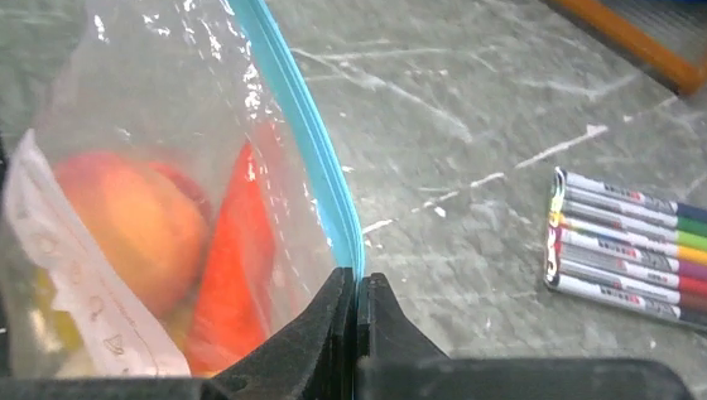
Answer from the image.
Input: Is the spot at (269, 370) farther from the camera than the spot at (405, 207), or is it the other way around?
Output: spot at (405, 207)
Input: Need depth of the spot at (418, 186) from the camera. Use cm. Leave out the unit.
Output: 40.4
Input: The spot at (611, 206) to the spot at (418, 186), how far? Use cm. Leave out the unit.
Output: 14.8
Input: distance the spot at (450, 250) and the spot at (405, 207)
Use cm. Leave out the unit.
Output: 4.4
